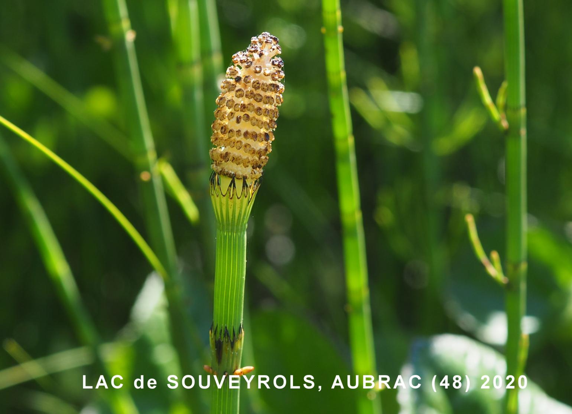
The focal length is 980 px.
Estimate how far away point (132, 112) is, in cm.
17.5
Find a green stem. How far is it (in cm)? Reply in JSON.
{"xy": [230, 282], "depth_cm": 13.8}
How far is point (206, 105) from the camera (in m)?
0.192
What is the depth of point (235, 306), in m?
0.140
